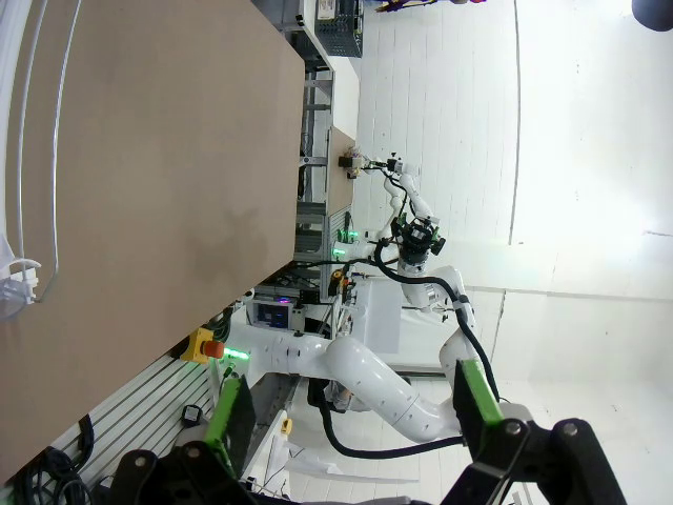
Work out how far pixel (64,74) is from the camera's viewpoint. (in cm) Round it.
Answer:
approximately 24 cm
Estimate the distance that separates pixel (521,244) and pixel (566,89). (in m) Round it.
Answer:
approximately 2.08 m
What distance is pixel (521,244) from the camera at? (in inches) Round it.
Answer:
approximately 166 in
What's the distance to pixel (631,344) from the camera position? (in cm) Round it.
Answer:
approximately 405 cm
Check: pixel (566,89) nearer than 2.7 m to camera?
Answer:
no
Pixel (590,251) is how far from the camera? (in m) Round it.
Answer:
approximately 4.04 m
